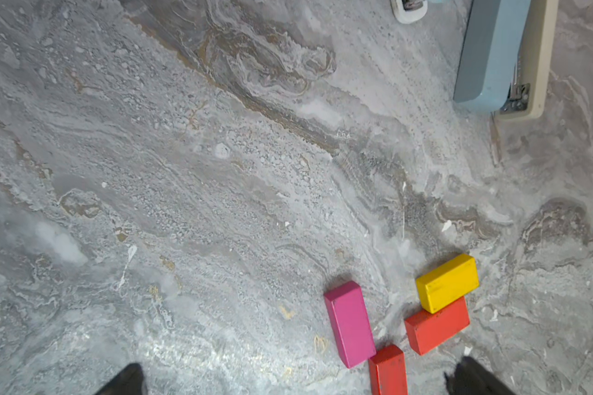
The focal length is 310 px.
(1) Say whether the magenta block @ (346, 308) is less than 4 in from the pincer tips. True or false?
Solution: False
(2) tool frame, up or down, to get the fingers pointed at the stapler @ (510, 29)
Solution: For pointing at the stapler @ (510, 29), the required vertical shift in the end effector's frame is up.
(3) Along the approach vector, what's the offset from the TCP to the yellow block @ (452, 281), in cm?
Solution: That'd be 15.5 cm.
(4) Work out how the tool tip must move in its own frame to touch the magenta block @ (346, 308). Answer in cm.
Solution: It's 3.7 cm right, 9.8 cm down and 12.1 cm forward in the gripper's frame.
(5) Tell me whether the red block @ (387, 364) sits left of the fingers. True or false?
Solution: False
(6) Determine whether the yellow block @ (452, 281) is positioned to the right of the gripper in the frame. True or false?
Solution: True
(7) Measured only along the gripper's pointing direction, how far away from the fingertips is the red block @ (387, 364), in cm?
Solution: Around 11.4 cm forward.
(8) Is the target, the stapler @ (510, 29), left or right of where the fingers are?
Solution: Right, judging by the image.
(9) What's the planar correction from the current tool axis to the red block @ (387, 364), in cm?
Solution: The alignment correction needed for the red block @ (387, 364) in the end effector's frame is 7.4 cm right and 15.2 cm down.
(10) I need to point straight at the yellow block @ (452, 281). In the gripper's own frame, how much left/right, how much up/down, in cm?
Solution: The in-plane displacement from the gripper axis to the yellow block @ (452, 281) amounts to 13.6 cm right and 10.2 cm down.
